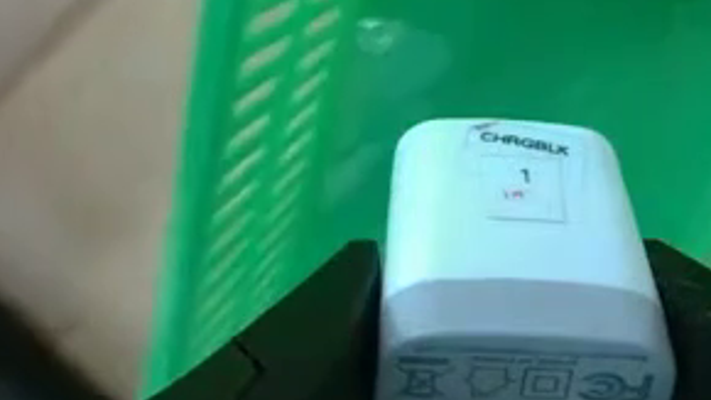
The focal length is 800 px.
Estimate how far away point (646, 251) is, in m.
0.102
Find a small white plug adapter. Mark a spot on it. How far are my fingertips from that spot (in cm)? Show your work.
Where the fingertips would meet: at (507, 276), depth ≈ 11.0 cm
Small white plug adapter: at (520, 337), depth ≈ 8.0 cm
Forward = object depth - fingertip depth = 8.0 - 11.0 = -3.0 cm
Right of the fingertips ≈ -0.1 cm
Down from the fingertips ≈ 0.1 cm
Straight-line distance = √(forward² + right² + down²) = √((-3.0)² + (-0.1)² + 0.1²) = 3.0 cm
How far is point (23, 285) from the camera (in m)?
0.210
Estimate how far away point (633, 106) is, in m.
0.171
